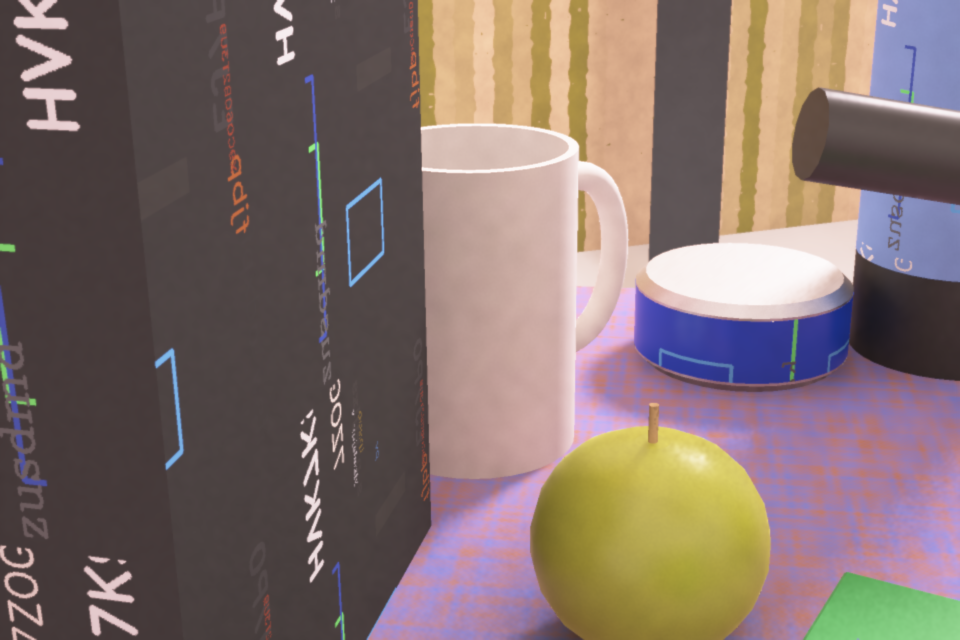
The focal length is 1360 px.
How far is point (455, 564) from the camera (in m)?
0.398
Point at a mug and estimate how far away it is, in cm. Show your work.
Position in the image: (509, 293)
Endpoints: (523, 126), (531, 470)
Apparent size = √((531 - 523)² + (470 - 126)²) = 344 px
Physical size ≈ 11.9 cm
Distance = focal length · physical size / apparent size = 1360 · 11.9 / 344 = 47.0 cm
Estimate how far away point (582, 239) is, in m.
3.507
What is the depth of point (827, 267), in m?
0.542
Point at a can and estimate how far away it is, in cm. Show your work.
Position in the image: (742, 316)
Endpoints: (635, 308), (849, 326)
Apparent size = √((849 - 635)² + (326 - 308)²) = 215 px
Physical size ≈ 8.2 cm
Distance = focal length · physical size / apparent size = 1360 · 8.2 / 215 = 51.9 cm
